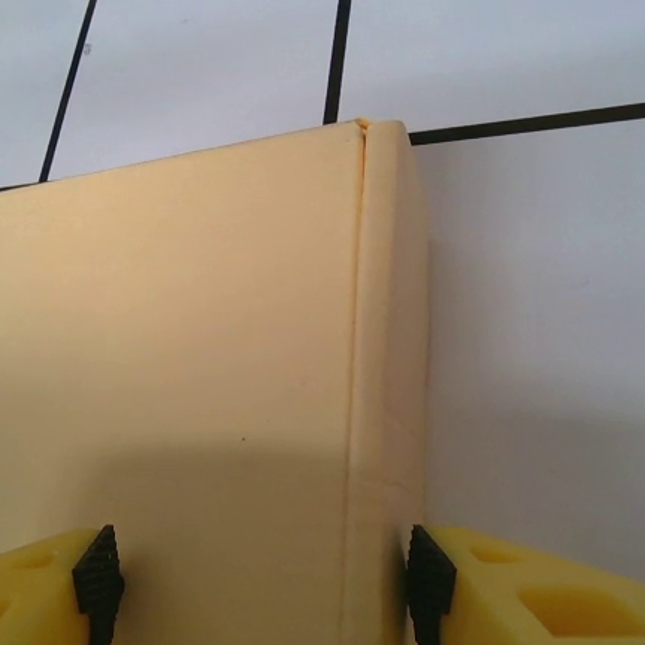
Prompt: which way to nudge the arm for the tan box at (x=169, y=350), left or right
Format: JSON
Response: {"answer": "left"}

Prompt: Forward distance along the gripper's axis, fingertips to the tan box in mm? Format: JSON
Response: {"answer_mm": 29}

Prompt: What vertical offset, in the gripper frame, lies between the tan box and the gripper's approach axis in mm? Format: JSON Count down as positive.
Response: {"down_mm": -22}

